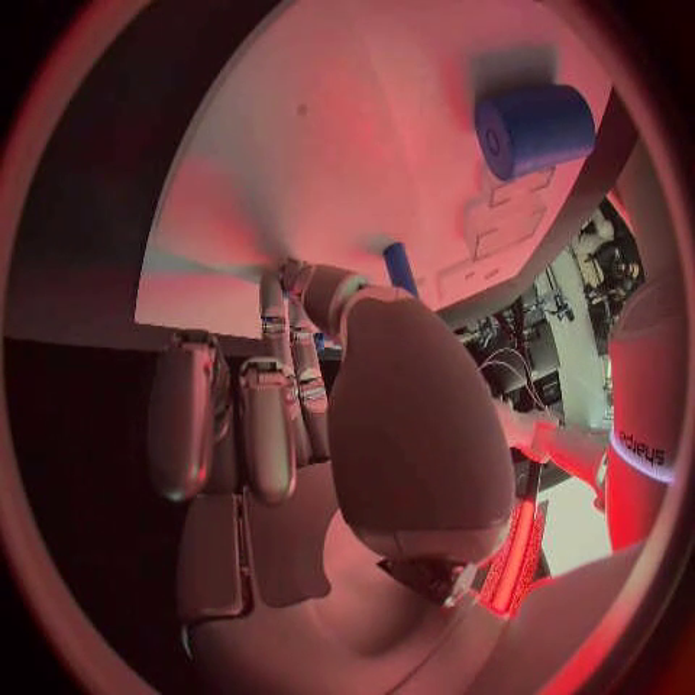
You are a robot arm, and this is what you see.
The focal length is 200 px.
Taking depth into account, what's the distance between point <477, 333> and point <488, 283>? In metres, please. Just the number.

1.487

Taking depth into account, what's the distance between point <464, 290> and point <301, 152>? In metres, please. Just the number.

0.285

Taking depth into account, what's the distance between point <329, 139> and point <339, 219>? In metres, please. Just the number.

0.045

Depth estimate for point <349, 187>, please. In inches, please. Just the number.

3.5

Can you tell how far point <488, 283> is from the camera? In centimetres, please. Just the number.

26.2

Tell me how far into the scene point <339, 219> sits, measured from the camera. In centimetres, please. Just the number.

10.9

